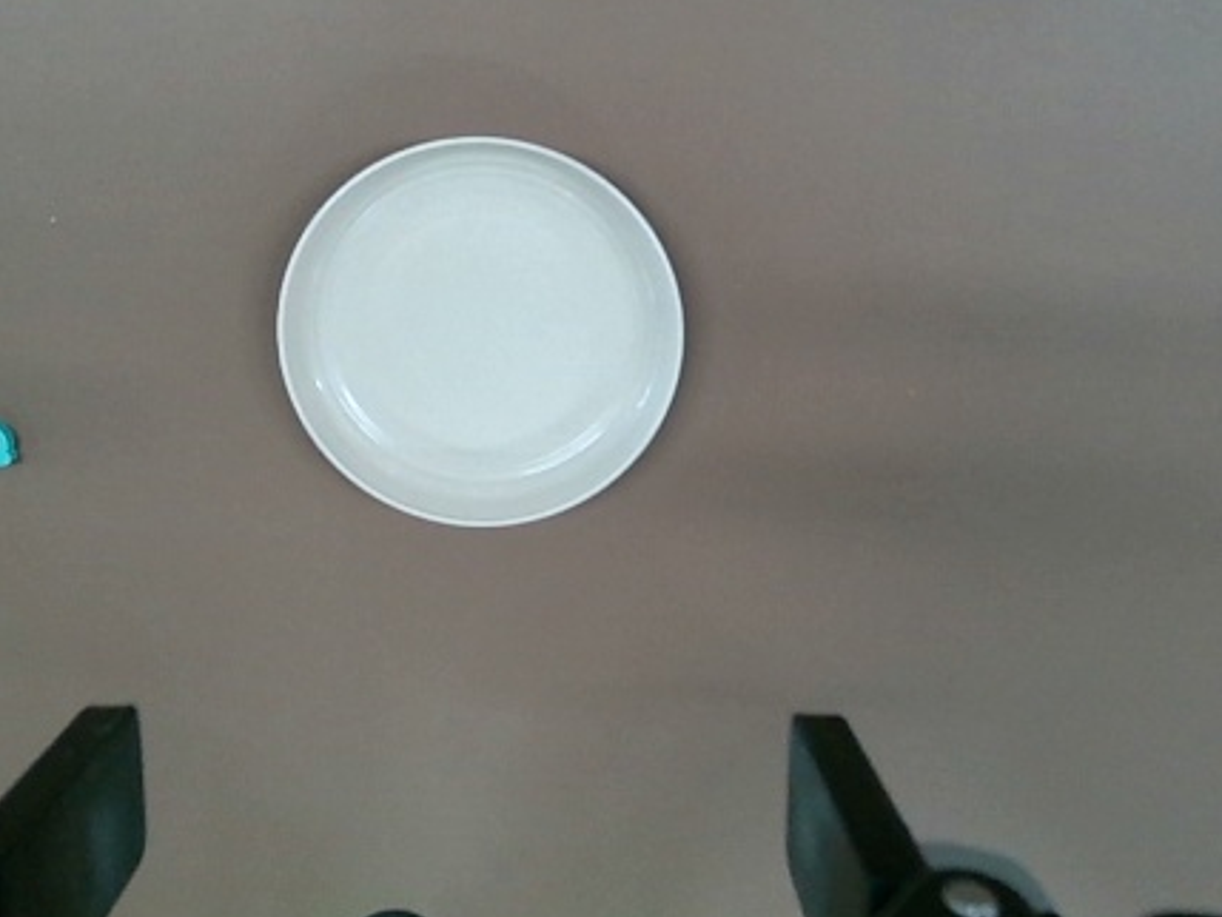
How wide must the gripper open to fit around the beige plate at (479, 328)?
20.0 cm.
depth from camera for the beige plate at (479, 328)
56.0 cm.
